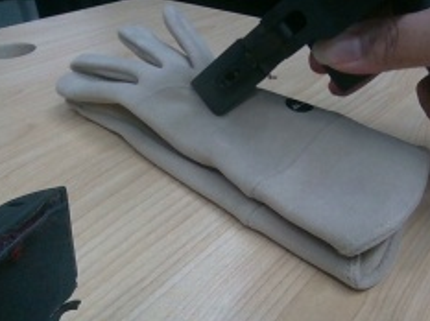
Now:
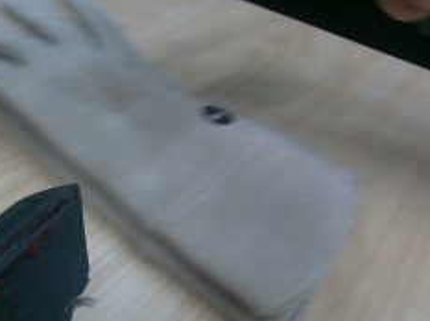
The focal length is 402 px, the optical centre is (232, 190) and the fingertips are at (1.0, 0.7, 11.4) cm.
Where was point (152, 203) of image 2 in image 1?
[250, 173]
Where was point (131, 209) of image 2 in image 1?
[232, 180]
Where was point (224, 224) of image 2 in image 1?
[311, 186]
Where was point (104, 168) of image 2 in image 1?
[208, 152]
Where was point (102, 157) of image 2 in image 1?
[206, 144]
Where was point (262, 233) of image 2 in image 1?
[344, 190]
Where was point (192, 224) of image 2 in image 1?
[284, 187]
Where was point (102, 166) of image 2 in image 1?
[207, 151]
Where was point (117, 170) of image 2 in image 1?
[218, 152]
